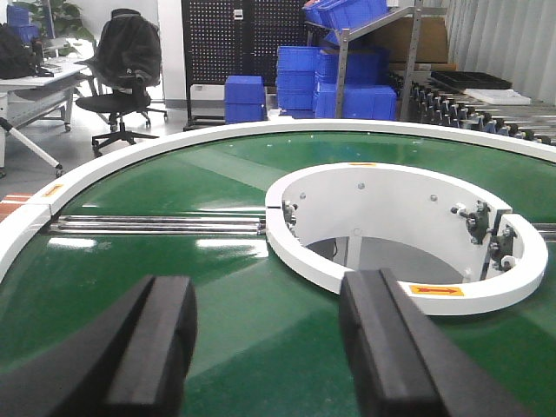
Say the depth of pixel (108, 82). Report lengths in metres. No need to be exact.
Roughly 3.70 m.

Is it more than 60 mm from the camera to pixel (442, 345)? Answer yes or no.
yes

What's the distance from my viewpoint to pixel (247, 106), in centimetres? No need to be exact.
Approximately 378 cm.

